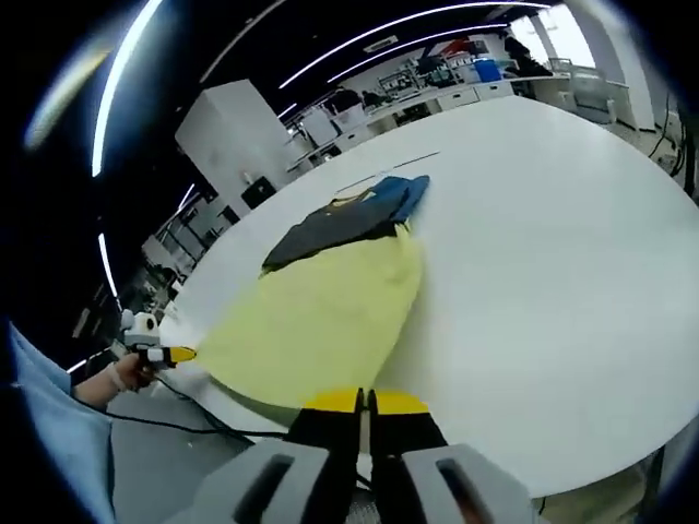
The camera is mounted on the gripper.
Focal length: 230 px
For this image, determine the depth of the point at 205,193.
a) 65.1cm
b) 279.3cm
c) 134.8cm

b)

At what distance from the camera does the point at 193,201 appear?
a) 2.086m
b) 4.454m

b)

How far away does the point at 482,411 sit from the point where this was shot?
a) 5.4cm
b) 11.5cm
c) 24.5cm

b)

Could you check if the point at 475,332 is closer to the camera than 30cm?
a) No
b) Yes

b)

